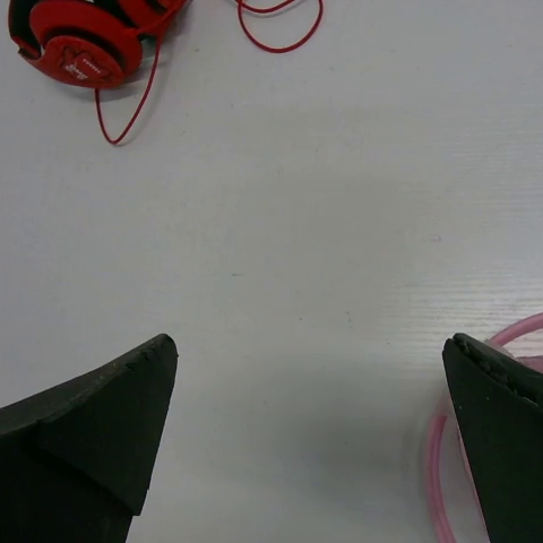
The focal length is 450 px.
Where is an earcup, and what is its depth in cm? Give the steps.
Location: (92, 50)
Edge pixels: (41, 44), (139, 44)
Size in the image = 139 - 41 = 98 px
Physical size ≈ 7.6 cm
Depth = focal length * physical size / size in the image = 450 * 7.6 / 98 = 34.9 cm
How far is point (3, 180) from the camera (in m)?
0.45
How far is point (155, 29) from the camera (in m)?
0.38
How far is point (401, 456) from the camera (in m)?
0.28
